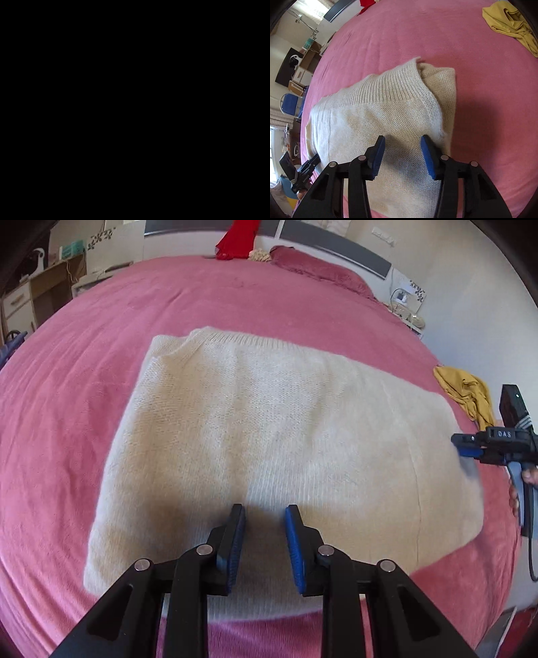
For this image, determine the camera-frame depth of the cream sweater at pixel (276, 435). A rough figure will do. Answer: 0.15 meters
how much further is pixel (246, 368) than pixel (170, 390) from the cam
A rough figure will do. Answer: 0.03 meters
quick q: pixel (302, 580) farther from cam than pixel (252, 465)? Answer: no
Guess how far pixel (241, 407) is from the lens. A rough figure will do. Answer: 0.15 meters
